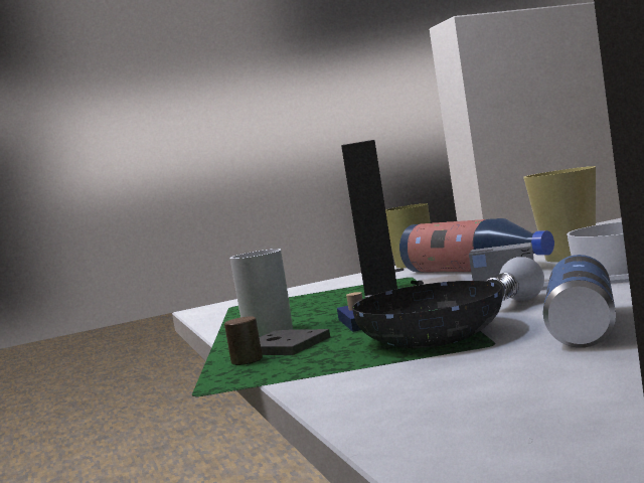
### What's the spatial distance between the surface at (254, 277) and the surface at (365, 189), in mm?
164

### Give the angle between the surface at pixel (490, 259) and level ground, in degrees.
90

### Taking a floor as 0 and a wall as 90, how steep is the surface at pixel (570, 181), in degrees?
83

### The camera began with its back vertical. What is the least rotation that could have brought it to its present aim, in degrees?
5

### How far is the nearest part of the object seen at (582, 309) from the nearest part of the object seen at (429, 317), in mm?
38

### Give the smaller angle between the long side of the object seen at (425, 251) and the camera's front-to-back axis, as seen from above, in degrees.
41

